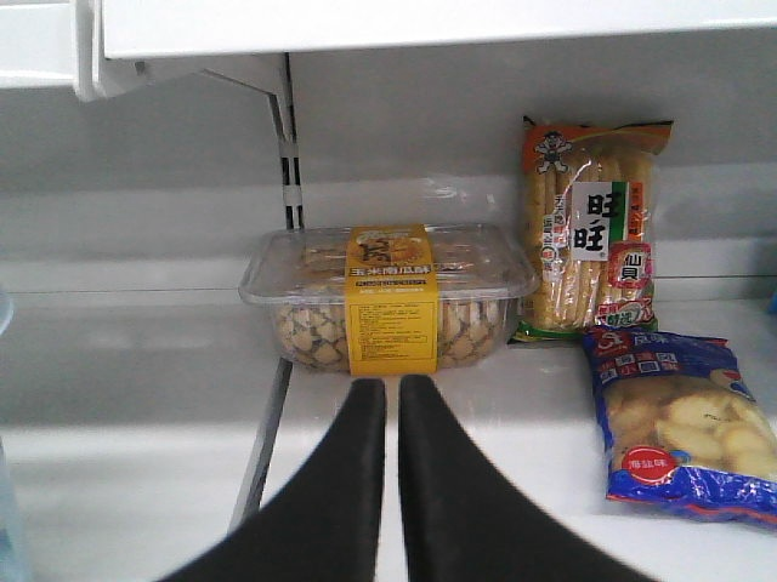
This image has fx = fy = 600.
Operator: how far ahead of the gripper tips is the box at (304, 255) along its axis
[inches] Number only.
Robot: 16.0
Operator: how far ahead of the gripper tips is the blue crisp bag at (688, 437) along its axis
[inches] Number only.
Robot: 8.4
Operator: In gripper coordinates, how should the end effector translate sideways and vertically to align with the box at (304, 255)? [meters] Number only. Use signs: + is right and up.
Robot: [-0.071, -0.107]
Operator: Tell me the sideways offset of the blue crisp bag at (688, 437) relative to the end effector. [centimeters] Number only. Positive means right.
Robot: 19.1
